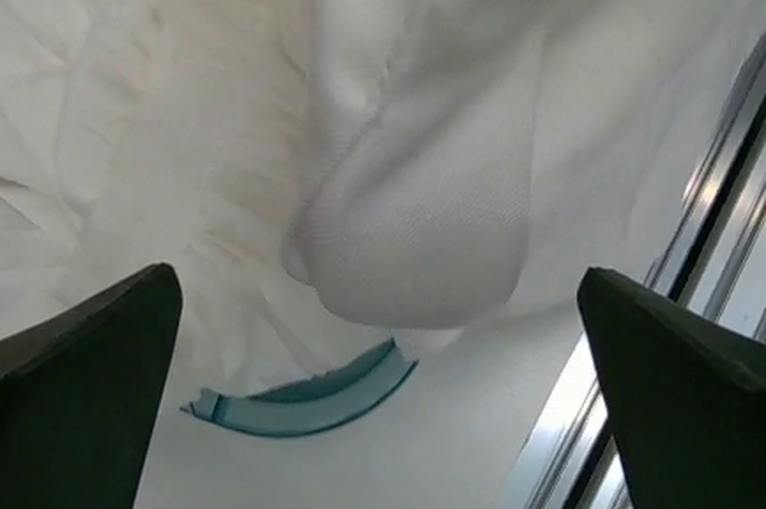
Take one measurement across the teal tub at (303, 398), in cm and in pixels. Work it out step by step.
Actual size ≈ 9.2 cm
Edge pixels: (216, 424), (409, 373)
Size in pixels = √((409 − 216)² + (424 − 373)²) = 200 px
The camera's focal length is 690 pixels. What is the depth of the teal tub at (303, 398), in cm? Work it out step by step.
Distance = focal length × actual size / size in pixels = 690 × 9.2 / 200 = 31.7 cm
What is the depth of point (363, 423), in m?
0.390
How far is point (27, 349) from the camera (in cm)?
9.5
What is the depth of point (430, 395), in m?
0.393
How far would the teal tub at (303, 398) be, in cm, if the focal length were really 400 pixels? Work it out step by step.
Distance = focal length × actual size / size in pixels = 400 × 9.2 / 200 = 18.4 cm
